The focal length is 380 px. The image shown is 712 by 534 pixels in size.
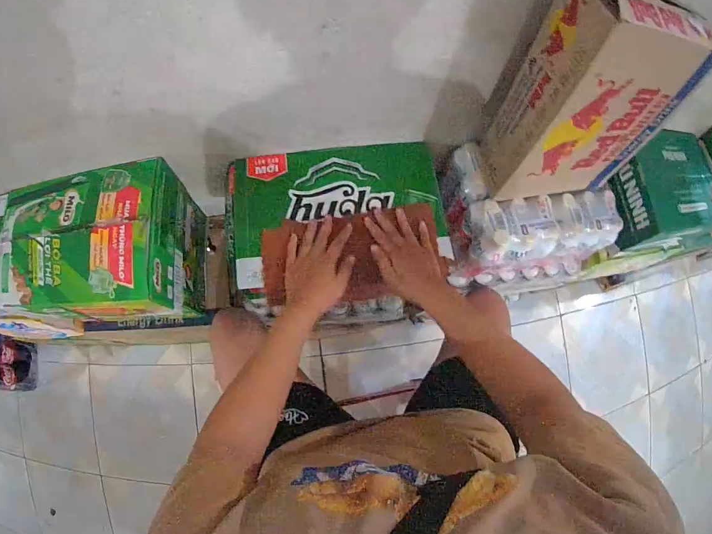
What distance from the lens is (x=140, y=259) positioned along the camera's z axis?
52.7 cm

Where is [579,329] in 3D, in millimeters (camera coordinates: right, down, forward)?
(760, 222, 1130)

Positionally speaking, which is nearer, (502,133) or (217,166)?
(502,133)

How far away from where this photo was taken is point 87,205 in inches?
21.17

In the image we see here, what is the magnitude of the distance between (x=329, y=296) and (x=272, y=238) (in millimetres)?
140

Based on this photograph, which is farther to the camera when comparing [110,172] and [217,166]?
[217,166]

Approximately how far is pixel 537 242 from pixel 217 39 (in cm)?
59.8

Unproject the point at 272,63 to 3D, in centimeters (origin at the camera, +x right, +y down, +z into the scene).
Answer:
(-10.8, -27.0, 44.8)

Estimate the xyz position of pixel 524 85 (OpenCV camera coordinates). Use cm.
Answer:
(23.4, -24.2, 44.3)

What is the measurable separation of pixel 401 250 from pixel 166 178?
42.1 centimetres

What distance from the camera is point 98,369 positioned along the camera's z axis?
1.029 metres

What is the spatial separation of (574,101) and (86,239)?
2.437 feet

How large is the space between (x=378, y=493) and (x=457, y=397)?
0.911 ft

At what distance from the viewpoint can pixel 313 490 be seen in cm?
28.5

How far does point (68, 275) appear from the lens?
505 mm

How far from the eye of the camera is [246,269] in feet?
1.929

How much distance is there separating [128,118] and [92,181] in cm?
15.1

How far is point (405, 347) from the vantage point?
3.706 ft

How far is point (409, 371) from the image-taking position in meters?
1.131

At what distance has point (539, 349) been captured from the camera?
1.151m
